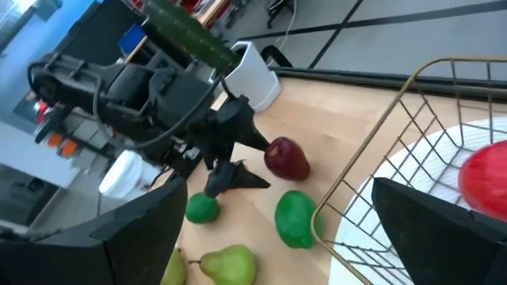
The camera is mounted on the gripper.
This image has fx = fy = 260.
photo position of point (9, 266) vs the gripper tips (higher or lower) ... lower
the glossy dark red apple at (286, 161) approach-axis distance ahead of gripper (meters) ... 0.28
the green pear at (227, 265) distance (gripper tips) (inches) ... 13
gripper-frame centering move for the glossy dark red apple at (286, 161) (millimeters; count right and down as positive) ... (+41, +116)
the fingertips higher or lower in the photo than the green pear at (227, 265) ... higher
